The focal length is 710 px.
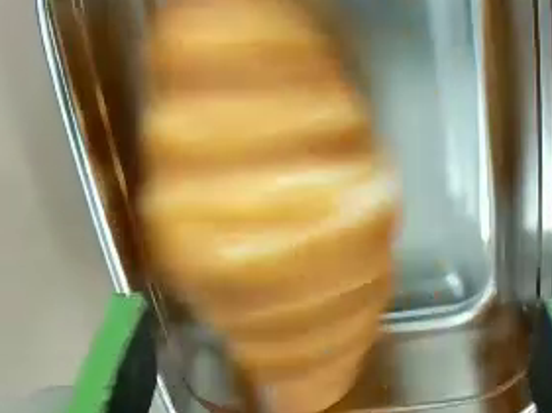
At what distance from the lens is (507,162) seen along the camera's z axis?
214 mm

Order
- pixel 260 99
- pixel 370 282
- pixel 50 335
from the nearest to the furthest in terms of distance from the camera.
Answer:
pixel 260 99 → pixel 370 282 → pixel 50 335

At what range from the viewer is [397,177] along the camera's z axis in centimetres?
23.5

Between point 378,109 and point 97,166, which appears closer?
point 97,166

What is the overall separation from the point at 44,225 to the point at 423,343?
147mm

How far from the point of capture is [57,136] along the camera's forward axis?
0.243 meters

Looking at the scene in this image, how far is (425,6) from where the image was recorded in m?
0.204

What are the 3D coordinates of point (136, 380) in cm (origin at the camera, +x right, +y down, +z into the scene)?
(-2.6, 3.2, 12.6)

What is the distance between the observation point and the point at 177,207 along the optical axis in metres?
0.183

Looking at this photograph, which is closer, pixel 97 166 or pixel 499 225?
pixel 97 166

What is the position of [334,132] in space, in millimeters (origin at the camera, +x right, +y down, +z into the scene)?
(15, -19, 181)

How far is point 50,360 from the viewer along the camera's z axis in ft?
0.974

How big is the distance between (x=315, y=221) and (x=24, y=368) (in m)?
0.185

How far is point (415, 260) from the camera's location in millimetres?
249

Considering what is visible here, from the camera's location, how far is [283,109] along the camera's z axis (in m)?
0.177

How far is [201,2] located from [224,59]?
18 millimetres

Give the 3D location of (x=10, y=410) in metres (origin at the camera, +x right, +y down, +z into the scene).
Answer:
(-0.127, 0.099, 0.317)

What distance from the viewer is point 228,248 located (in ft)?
0.595

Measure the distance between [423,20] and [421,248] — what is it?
0.268 ft

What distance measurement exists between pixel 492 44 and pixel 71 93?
0.124 metres

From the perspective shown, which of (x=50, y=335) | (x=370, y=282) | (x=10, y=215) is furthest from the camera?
(x=50, y=335)

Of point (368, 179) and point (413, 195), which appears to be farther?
point (413, 195)

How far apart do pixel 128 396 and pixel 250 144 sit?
7.7 centimetres
